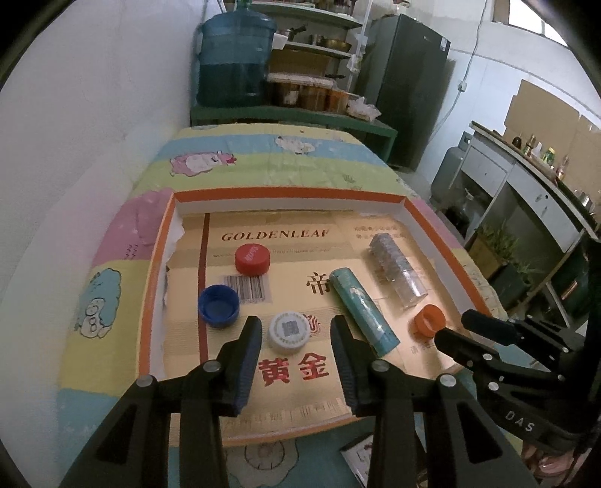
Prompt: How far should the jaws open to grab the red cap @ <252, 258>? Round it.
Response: 3 centimetres

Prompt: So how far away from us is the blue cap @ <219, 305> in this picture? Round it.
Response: 16 centimetres

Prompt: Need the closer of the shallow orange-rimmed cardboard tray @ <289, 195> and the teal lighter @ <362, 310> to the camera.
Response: the teal lighter

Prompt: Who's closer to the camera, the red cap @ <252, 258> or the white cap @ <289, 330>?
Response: the white cap

